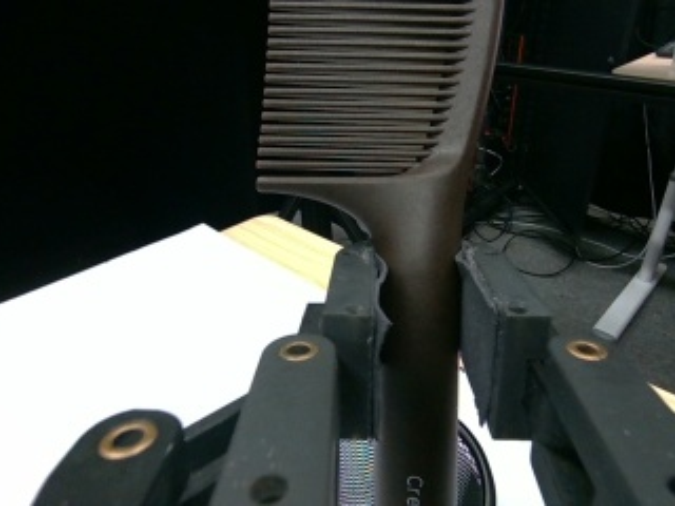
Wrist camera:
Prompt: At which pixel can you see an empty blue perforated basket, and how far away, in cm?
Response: I can't find the empty blue perforated basket in this picture.

Prompt: Locate the dark brown comb and estimate the distance from the camera (cm).
Response: [412, 135], 9.6 cm

Prompt: Checking: how far is the spot at pixel [203, 157] from the spot at pixel [619, 161]? Answer in cm. Tell me briefly.
Response: 149.7 cm

